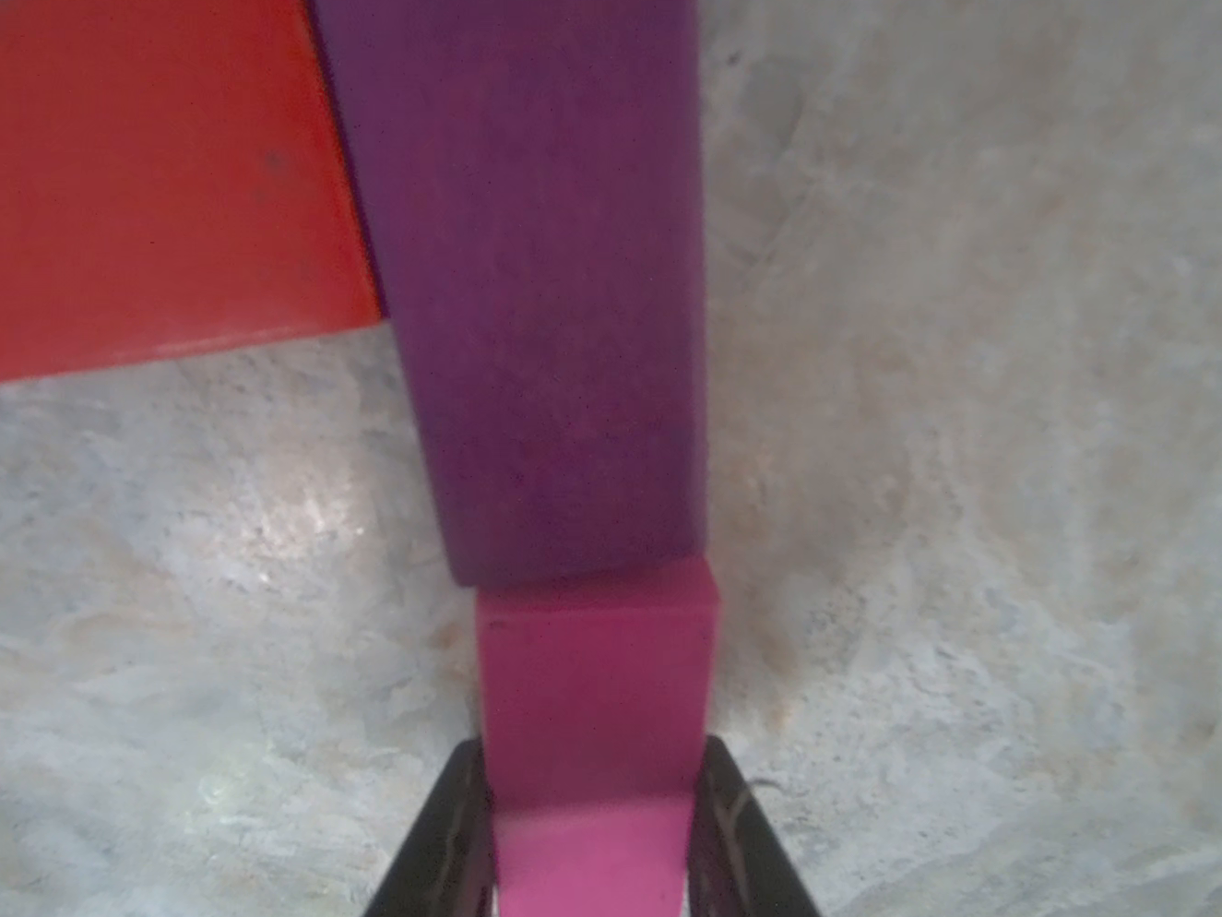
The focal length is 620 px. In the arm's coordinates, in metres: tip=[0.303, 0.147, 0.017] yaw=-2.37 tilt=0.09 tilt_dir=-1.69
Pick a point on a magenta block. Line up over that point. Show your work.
Magenta block: at (594, 687)
Where the gripper would land: (591, 758)
Offset right in the picture ≈ 0.000 m
Offset up in the picture ≈ 0.025 m
Picture right, in the arm's axes = (cos(yaw), sin(yaw)) = (cos(-2.37), sin(-2.37)) = (-0.717, -0.697)
Picture up, in the arm's axes = (-sin(yaw), cos(yaw)) = (0.697, -0.717)
Move = offset right × picture right + offset up × picture up = 0.000 × (-0.717, -0.697) + 0.025 × (0.697, -0.717) = (0.017, -0.018) m
Target = tip + move = (0.303, 0.147) + (0.017, -0.018) = (0.320, 0.129) m
Length of the move = √(0.017² + (-0.018)²) = 0.025 m
Lined up before the move (within 0.02 m)? 0.025 ≥ 0.02, so no
